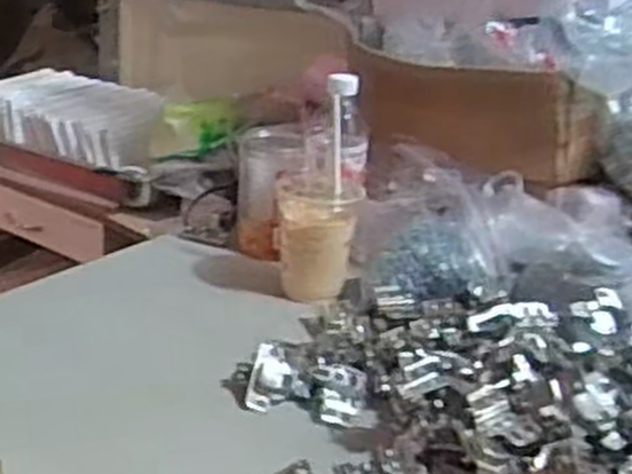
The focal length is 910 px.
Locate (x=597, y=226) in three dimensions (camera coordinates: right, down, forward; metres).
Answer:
(0.270, -0.014, 1.025)

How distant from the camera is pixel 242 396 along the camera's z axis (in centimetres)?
81.7

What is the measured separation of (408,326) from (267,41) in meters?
0.79

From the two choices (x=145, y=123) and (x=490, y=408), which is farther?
(x=145, y=123)

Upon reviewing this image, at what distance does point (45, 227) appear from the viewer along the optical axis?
5.041ft

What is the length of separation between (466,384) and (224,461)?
190 mm

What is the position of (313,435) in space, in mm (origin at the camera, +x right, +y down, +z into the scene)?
(-7, 162, 785)

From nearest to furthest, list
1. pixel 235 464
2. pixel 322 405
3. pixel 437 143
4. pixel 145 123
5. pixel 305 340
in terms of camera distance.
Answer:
pixel 235 464
pixel 322 405
pixel 305 340
pixel 437 143
pixel 145 123

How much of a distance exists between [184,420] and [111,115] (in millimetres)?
794

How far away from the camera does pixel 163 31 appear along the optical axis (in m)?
1.68

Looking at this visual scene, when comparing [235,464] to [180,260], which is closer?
[235,464]

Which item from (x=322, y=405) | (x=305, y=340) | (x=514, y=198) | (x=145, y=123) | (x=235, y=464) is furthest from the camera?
(x=145, y=123)

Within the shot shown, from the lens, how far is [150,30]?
1.69m

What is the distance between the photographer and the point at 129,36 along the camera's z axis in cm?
171.2

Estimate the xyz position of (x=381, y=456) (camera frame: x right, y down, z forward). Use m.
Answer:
(0.043, 0.162, 0.725)

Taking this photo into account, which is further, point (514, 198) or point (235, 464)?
point (514, 198)

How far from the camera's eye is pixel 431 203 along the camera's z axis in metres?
1.07

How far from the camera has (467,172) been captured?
1080 millimetres

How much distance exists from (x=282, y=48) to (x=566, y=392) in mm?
951

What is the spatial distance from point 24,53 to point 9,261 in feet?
3.40

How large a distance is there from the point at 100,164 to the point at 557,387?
884 millimetres

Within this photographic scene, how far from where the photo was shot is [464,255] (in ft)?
3.21

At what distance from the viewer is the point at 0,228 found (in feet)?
5.21
